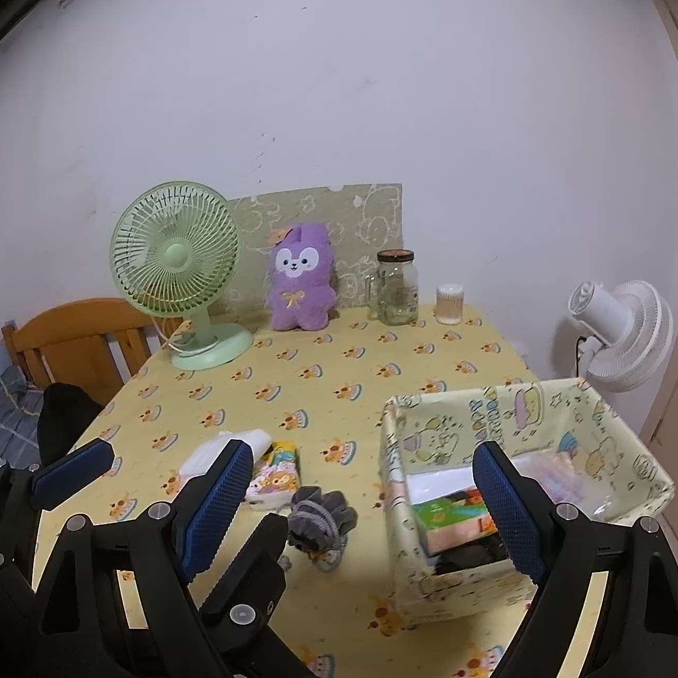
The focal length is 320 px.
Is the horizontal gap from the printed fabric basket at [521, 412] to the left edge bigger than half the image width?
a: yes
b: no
a
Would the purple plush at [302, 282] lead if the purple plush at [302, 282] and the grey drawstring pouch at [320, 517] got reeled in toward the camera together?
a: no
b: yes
a
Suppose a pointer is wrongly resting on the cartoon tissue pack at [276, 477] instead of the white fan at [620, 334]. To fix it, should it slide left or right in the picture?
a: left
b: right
b
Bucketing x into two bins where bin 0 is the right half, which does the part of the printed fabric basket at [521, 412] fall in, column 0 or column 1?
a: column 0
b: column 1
a
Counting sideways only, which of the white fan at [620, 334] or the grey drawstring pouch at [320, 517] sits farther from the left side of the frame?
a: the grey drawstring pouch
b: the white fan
b
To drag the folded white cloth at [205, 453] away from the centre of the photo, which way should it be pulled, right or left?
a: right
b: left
b
